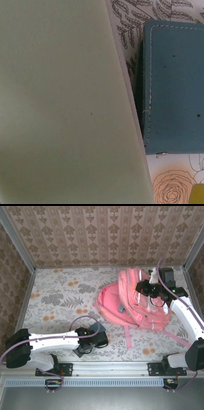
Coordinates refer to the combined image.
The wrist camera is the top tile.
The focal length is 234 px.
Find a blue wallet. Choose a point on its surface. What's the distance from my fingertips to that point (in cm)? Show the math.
Where the fingertips would meet: at (74, 196), depth: about 9.4 cm
Blue wallet: at (193, 87), depth: about 13.1 cm
Ahead = object depth - fingertip depth = 13.1 - 9.4 = 3.7 cm
Right of the fingertips: about 6.8 cm
Down from the fingertips: about -4.8 cm
Total distance = sqrt(ahead^2 + right^2 + down^2) = sqrt(3.7^2 + 6.8^2 + (-4.8)^2) = 9.1 cm
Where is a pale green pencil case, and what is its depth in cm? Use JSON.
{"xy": [43, 98], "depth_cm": 9.5}
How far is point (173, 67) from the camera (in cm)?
12.9
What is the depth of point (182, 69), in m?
0.13
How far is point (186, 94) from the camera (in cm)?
13.1
